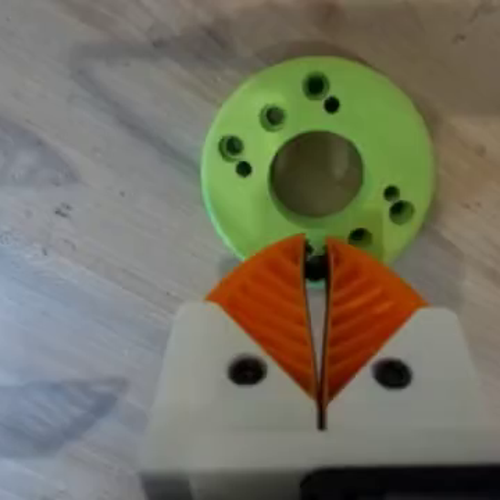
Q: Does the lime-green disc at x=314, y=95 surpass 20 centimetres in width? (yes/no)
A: No.
